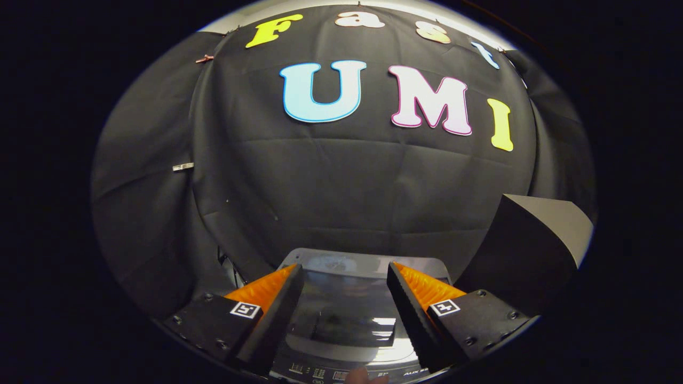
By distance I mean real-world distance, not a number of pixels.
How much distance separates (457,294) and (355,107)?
1.802 feet

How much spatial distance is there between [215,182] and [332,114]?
0.577 metres

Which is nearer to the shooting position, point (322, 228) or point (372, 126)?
point (372, 126)

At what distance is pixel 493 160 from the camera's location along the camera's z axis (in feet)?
1.572

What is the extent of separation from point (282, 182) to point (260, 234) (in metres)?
0.295

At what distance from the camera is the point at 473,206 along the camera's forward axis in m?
0.546

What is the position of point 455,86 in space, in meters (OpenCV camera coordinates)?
(0.385, -0.457, 0.393)

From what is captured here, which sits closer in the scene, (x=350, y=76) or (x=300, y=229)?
(x=350, y=76)

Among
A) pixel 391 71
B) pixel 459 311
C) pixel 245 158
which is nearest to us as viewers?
pixel 459 311

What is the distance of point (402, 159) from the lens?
51.2 cm

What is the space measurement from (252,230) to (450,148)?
0.848m

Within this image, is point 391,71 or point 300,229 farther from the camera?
point 300,229

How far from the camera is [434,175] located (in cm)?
52.3

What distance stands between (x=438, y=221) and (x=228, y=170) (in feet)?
2.756

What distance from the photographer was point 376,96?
44.5 cm

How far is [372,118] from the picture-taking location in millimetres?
474

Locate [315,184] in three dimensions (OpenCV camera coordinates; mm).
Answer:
(-102, -53, 564)

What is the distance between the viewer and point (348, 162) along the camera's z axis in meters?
0.530

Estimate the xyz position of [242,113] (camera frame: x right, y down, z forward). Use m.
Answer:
(-0.380, -0.361, 0.484)

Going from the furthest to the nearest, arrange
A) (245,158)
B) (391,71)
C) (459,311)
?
(245,158) → (391,71) → (459,311)

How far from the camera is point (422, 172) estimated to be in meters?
0.522

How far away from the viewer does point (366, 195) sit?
56.5 centimetres

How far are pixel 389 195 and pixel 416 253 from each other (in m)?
0.305
